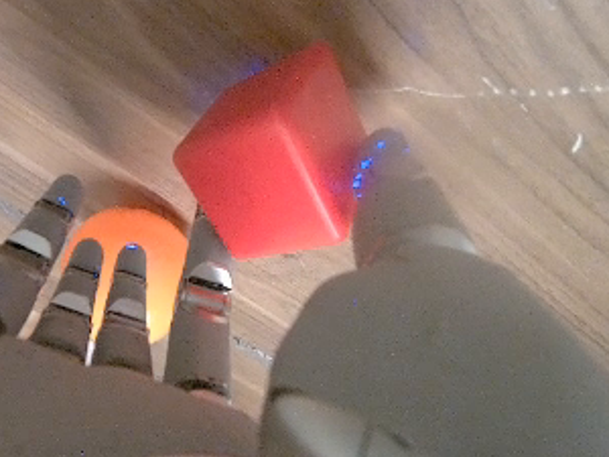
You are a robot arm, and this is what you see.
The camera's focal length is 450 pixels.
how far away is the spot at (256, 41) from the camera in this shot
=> 15.1 cm
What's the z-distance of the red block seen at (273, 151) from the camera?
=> 11.8 cm
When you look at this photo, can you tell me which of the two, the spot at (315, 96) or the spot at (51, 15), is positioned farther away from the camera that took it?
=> the spot at (51, 15)
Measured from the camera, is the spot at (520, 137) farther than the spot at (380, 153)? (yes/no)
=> yes
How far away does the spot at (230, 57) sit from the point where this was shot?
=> 15.8 cm
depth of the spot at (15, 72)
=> 18.1 cm
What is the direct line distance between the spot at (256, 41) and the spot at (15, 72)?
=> 11.5 cm
